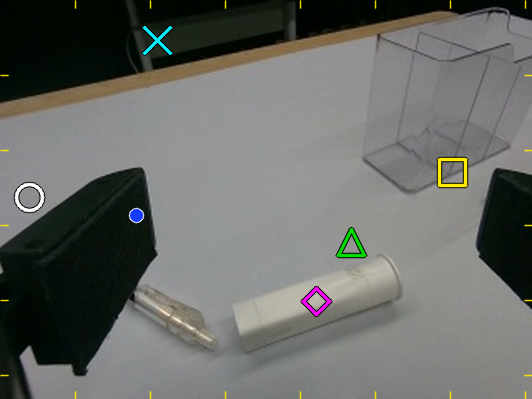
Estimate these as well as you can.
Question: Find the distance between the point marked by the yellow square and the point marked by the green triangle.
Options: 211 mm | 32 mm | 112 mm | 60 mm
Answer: 112 mm

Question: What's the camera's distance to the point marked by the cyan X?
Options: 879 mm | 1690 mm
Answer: 1690 mm

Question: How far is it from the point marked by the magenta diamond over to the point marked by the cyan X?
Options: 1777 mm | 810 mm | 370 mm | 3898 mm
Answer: 1777 mm

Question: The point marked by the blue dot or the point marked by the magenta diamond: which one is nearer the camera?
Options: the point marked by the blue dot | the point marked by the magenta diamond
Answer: the point marked by the blue dot

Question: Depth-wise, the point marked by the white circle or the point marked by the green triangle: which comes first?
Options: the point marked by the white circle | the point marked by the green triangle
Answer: the point marked by the green triangle

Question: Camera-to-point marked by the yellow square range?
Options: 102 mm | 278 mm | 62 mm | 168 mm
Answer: 278 mm

